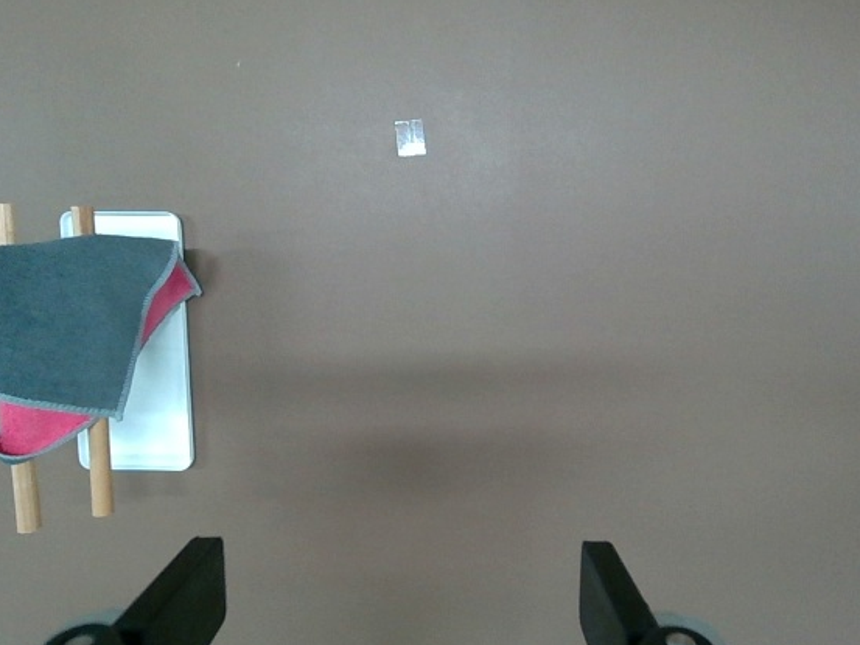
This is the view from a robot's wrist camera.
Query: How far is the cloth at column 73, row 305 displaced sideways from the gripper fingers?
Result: 25.7 cm to the left
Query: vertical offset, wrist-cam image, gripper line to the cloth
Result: 5.2 cm up
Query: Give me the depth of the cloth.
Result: 43.3 cm
